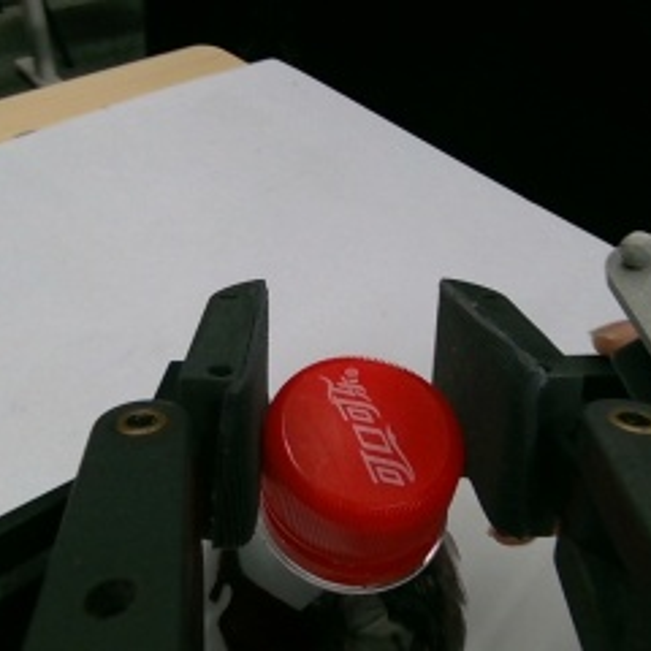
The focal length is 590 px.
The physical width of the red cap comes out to 2.7cm.
